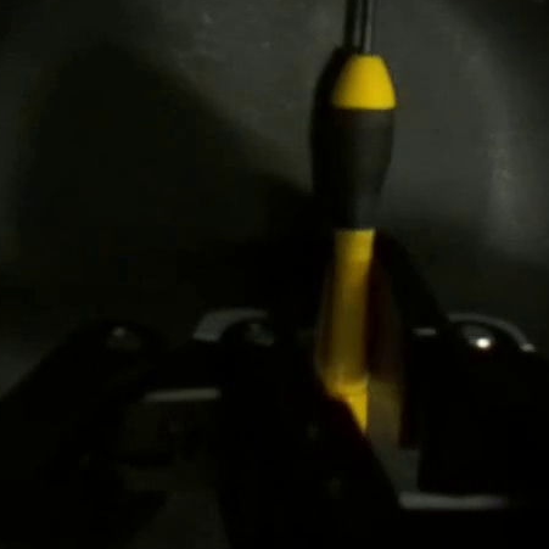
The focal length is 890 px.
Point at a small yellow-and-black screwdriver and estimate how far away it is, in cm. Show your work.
Location: (352, 133)
Edge pixels: (315, 163), (386, 170)
Size in the image = √((386 - 315)² + (170 - 163)²) = 71 px
True size ≈ 1.3 cm
Distance = focal length × true size / size in the image = 890 × 1.3 / 71 = 16.3 cm
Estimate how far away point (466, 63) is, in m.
0.16
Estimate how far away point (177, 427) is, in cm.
11.7
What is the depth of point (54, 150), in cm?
15.4
